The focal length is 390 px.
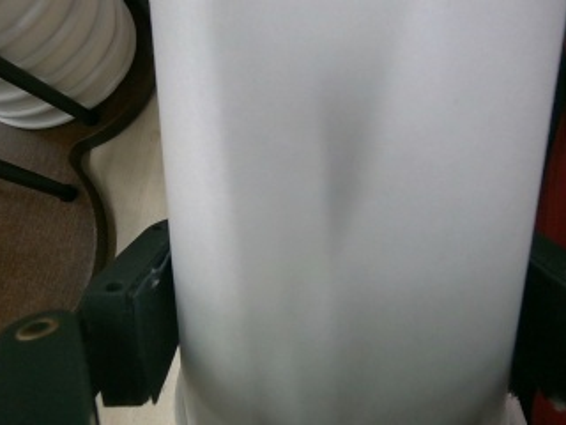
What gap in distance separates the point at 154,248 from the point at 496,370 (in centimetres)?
6.8

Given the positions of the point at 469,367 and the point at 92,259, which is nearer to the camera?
the point at 469,367

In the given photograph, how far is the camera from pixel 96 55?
6.63 inches

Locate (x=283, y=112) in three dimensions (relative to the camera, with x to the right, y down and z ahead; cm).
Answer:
(0.0, -1.3, 4.8)

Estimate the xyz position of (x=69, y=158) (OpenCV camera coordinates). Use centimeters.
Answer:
(-10.2, -2.6, 18.7)

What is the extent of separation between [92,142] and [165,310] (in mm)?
149

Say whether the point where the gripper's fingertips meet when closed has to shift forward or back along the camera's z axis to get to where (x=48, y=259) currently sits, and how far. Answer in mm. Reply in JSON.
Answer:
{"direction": "forward", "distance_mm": 66}

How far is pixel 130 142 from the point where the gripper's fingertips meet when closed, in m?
0.132

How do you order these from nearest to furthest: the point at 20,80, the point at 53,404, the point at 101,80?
the point at 53,404
the point at 20,80
the point at 101,80

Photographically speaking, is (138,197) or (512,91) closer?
(512,91)

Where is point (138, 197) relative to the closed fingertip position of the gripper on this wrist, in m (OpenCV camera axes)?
(-0.086, -0.015, 0.081)

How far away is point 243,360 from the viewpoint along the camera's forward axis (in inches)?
2.39

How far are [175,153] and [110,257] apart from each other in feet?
0.496

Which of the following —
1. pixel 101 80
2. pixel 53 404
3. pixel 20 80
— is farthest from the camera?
pixel 101 80

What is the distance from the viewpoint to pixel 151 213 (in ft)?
0.631

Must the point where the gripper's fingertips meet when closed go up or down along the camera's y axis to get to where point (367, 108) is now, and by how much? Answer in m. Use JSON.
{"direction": "up", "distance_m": 0.020}

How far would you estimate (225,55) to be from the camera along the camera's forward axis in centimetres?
4.8

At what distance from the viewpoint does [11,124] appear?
18.7 centimetres

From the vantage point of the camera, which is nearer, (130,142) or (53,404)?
(53,404)

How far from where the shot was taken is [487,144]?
0.049m

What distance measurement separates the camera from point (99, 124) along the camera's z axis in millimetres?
188

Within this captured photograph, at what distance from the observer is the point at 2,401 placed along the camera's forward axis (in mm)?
49

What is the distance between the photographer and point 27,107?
16.7cm

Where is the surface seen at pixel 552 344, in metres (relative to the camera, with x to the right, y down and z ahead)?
(0.047, 0.023, 0.065)

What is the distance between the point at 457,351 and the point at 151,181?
16.9 cm
